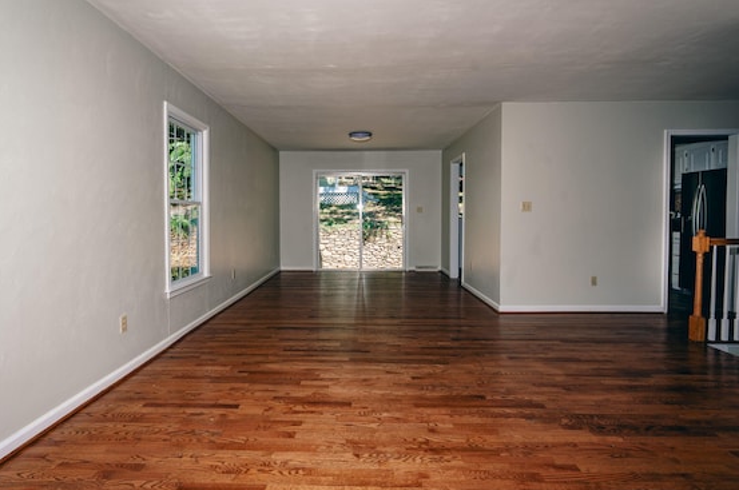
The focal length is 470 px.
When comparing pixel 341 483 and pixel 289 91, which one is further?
pixel 289 91

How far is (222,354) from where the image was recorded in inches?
144

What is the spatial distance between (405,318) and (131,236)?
9.48 ft

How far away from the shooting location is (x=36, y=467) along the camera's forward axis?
1980mm

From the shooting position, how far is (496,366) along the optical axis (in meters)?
3.46

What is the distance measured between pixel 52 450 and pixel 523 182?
4.79 metres

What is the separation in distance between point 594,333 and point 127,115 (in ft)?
14.3

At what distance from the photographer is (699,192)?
6.38 metres

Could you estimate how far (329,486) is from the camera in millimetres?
1882

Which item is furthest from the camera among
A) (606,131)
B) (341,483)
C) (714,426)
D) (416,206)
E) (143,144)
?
(416,206)

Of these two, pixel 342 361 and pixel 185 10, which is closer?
pixel 185 10

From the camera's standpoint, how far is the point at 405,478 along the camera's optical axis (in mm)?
1948

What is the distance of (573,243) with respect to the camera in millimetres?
5382

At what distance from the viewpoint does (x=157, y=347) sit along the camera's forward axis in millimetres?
3589

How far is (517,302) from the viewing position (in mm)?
5369

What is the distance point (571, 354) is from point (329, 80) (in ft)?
10.3

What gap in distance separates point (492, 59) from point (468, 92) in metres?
1.03

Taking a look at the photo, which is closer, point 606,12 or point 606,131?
point 606,12

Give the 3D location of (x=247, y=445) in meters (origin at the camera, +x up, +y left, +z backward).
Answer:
(-0.95, 0.58, -2.20)

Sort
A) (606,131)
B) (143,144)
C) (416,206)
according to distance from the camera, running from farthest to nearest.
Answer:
(416,206) > (606,131) > (143,144)

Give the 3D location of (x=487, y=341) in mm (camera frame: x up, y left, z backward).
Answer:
(-846, -1032, -4173)

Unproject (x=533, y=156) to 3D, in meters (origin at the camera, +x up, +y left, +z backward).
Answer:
(0.99, -1.83, -5.29)

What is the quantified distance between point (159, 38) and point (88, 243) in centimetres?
156
